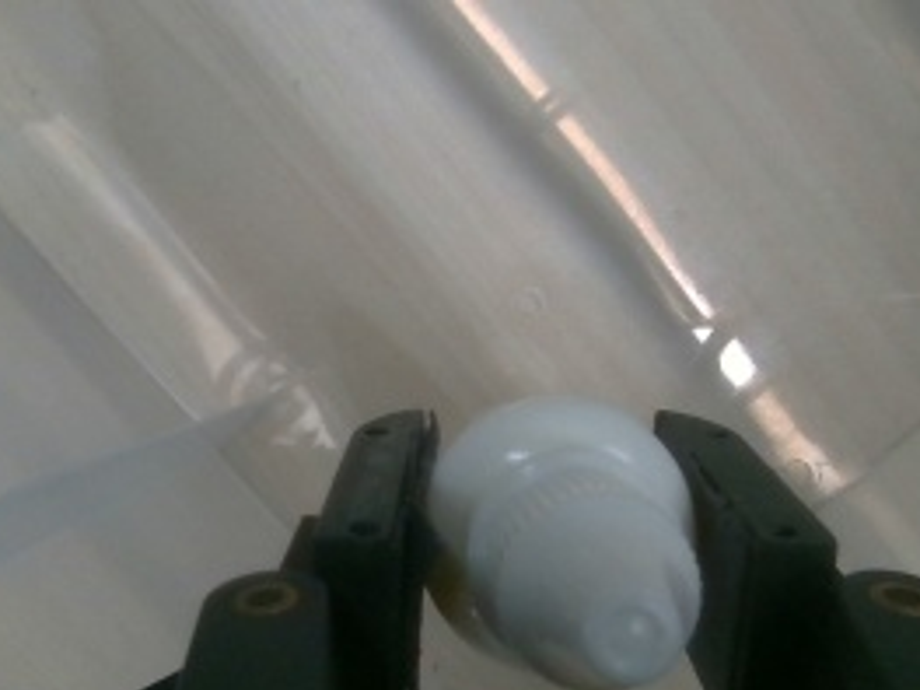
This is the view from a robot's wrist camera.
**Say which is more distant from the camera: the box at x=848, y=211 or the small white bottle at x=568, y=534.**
The box, I'd say.

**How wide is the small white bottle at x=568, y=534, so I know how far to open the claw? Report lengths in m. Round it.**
Probably around 0.03 metres.

